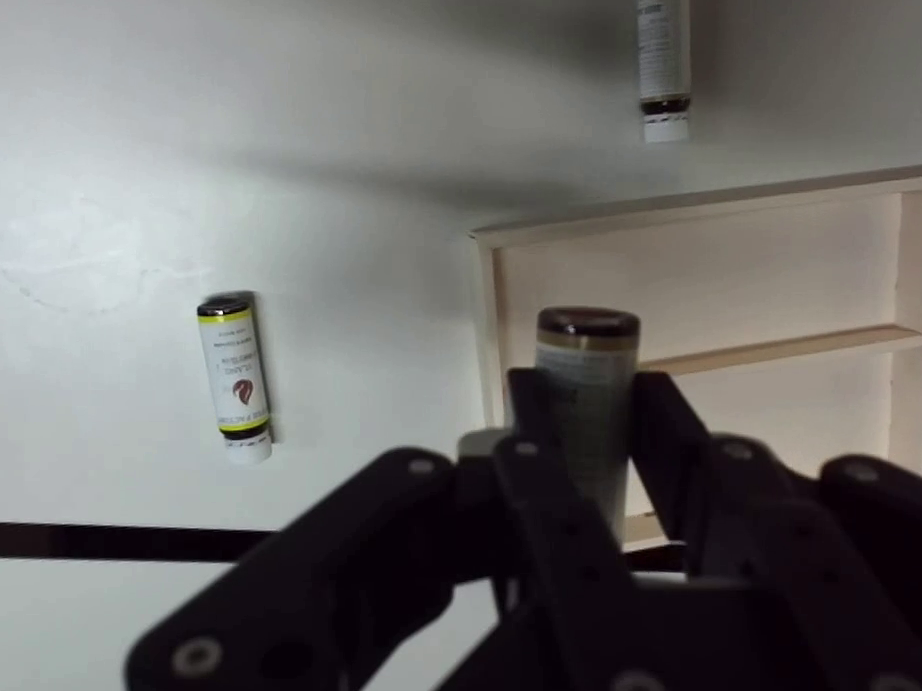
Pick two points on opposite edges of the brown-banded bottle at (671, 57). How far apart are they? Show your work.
Actual size ~ 2.4 cm
Edges: (638, 59), (690, 57)
Apparent size = sqrt((690 - 638)**2 + (59 - 57)**2) = 52 px
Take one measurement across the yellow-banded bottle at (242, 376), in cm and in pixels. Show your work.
Actual size ~ 2.6 cm
Edges: (209, 382), (266, 373)
Apparent size = sqrt((266 - 209)**2 + (382 - 373)**2) = 58 px
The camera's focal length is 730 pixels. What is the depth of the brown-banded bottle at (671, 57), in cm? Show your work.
Distance = focal length * actual size / apparent size = 730 * 2.4 / 52 = 33.7 cm
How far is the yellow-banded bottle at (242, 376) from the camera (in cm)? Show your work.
Distance = focal length * actual size / apparent size = 730 * 2.6 / 58 = 32.7 cm
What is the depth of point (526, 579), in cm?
9.6
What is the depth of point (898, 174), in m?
0.411
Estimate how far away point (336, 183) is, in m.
0.350
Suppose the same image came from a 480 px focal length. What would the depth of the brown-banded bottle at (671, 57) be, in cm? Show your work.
Distance = focal length * actual size / apparent size = 480 * 2.4 / 52 = 22.2 cm
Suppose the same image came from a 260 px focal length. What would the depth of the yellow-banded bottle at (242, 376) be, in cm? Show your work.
Distance = focal length * actual size / apparent size = 260 * 2.6 / 58 = 11.7 cm
